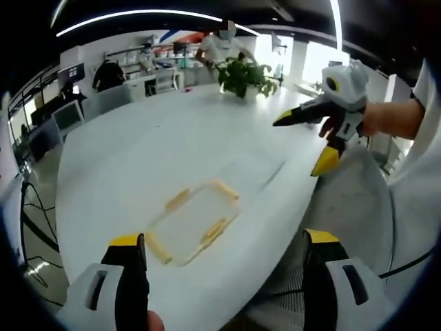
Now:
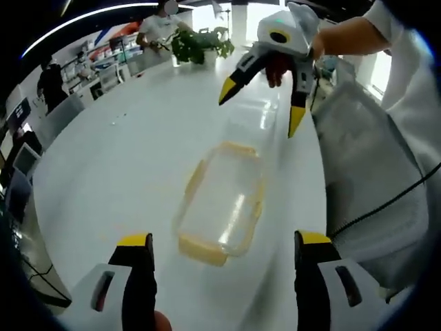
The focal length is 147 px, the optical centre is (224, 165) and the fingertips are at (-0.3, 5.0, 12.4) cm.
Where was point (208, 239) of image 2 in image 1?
[165, 245]
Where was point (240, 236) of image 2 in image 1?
[186, 252]
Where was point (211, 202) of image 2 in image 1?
[181, 222]
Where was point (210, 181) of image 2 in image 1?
[189, 207]
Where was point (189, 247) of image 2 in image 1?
[152, 244]
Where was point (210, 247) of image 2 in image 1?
[164, 251]
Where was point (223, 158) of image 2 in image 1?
[208, 194]
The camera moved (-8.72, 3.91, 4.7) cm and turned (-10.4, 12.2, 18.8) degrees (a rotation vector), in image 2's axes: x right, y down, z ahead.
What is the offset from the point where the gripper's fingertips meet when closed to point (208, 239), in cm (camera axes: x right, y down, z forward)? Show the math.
Same point in image 1: (165, 245)
Lens distortion: too large to triangulate
Depth by eye ~ 17.8 cm
Right of the camera ~ -2.1 cm
Down from the camera ~ 9.8 cm
From the fingertips = (right, down, depth) - fingertips = (-2.1, 9.8, 17.8) - (-0.3, 5.0, 12.4) = (-1.8, 4.8, 5.4) cm
If I closed now, would that point be between the fingertips? no
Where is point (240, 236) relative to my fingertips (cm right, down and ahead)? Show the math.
Same point in image 1: (186, 252)
Lens distortion: large, but it has little effect on this depth
Corrected for the turn = (186, 252) rotated by (10.4, -12.2, -18.8) degrees = (182, 235)
Parallax in x = 182 - 240 = -58 px
Pixels from centre = 182 - 224 = -42 px
Depth = (focal length * move right - pixels from centre * move ahead) / parallax = (147 * (-8.72) - (-42) * 4.7) / (-58) = (-1281.84 - (-197.4)) / (-58) = -1084.44 / (-58) = 18.7 cm
Right of the camera ~ 2.1 cm
Down from the camera ~ 9.9 cm
From the fingertips = (right, down, depth) - fingertips = (2.1, 9.9, 18.7) - (-0.3, 5.0, 12.4) = (2.4, 4.9, 6.3) cm
If I closed now, would that point be between the fingertips? no
